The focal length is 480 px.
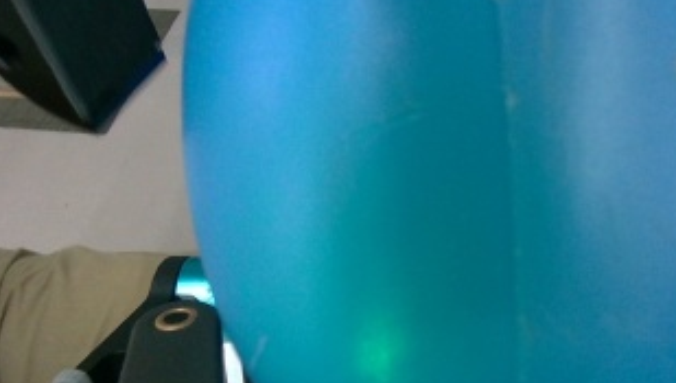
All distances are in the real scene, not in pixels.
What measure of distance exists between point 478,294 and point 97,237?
1427 millimetres

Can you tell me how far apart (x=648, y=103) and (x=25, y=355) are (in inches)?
18.64

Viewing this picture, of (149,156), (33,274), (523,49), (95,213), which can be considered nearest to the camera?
(523,49)

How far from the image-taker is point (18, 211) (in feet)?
4.533

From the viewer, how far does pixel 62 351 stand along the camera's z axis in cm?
40.4

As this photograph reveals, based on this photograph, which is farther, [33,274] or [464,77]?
[33,274]

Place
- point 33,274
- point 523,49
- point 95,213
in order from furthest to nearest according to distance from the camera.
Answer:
1. point 95,213
2. point 33,274
3. point 523,49

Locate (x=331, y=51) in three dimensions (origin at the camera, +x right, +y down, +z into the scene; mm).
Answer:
(-1, -14, 47)

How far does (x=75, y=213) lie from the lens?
1365 millimetres

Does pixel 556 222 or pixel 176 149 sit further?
pixel 176 149

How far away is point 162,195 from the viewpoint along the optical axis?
138.9 centimetres

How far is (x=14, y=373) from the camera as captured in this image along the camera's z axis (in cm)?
39.0

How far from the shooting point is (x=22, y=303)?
0.417m

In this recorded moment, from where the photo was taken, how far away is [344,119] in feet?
0.154

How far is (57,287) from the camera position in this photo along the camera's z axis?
0.433 m

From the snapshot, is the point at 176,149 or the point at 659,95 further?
the point at 176,149

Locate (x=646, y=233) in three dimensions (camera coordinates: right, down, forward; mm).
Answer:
(31, 4, 46)

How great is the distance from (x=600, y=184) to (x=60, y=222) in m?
1.526

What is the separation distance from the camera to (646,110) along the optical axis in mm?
46

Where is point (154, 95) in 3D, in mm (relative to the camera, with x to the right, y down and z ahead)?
(-631, -332, 1690)

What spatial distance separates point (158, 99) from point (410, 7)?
5.809 feet

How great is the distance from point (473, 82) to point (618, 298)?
2.6cm
